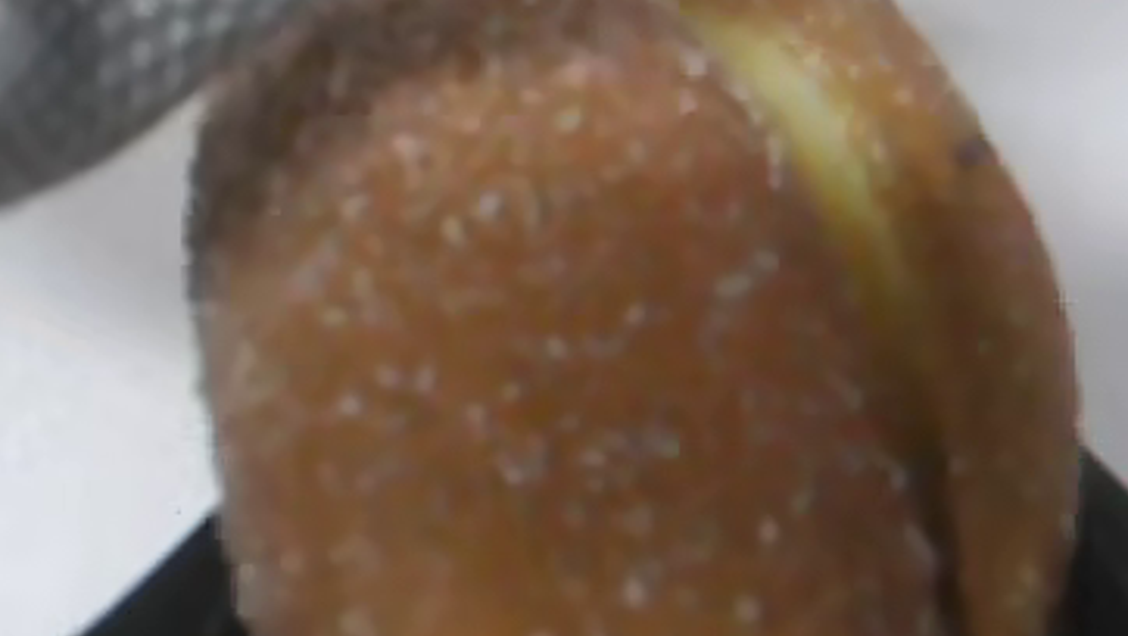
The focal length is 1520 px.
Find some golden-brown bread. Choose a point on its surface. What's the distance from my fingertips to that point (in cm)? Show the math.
Where the fingertips would meet: at (672, 529), depth ≈ 12.1 cm
Golden-brown bread: at (640, 375), depth ≈ 7.7 cm
Ahead = object depth − fingertip depth = 7.7 − 12.1 = -4.4 cm
Right of the fingertips ≈ -0.1 cm
Down from the fingertips ≈ -1.7 cm
Straight-line distance = √(ahead² + right² + down²) = √((-4.4)² + (-0.1)² + (-1.7)²) = 4.7 cm
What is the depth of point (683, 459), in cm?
7.6
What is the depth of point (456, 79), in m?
0.082
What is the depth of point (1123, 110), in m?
0.171
